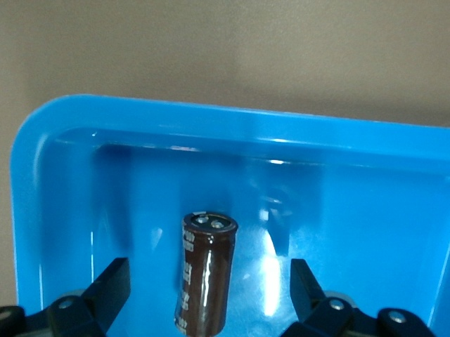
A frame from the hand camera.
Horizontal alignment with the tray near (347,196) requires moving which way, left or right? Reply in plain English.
The tray near (347,196) is positioned to the gripper's right.
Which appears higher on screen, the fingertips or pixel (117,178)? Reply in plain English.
Pixel (117,178) is higher in the photo.
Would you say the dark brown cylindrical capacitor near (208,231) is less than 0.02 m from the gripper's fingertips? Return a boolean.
false
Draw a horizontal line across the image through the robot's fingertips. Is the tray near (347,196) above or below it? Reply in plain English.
The tray near (347,196) appears above the robot's fingertips in the image.
